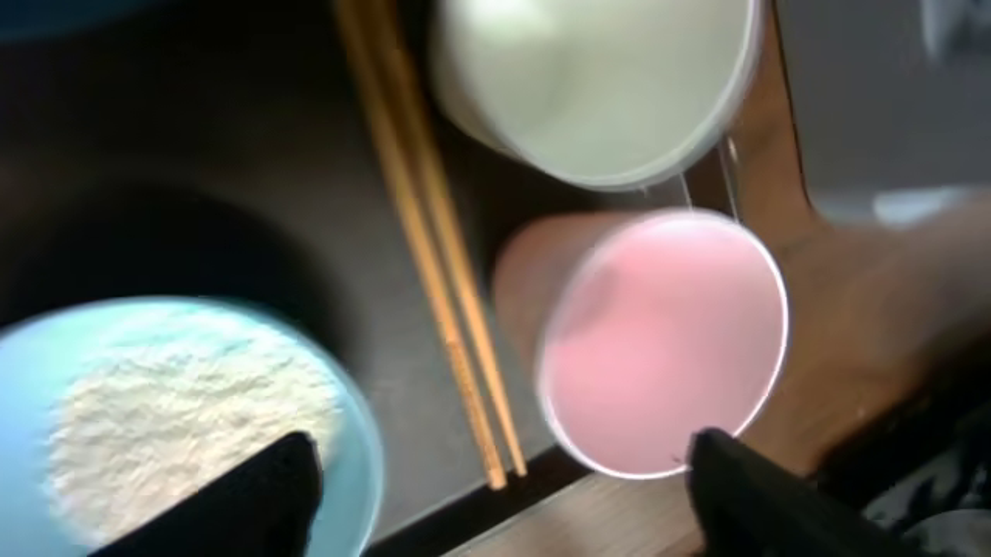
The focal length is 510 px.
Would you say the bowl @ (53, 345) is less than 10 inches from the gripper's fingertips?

Yes.

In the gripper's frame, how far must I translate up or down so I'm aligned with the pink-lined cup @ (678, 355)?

Down: 23 millimeters.

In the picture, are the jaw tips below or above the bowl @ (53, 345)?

Below.

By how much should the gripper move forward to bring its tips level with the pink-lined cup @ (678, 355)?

67 millimeters.

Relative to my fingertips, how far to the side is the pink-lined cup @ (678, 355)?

Right: 60 millimeters.

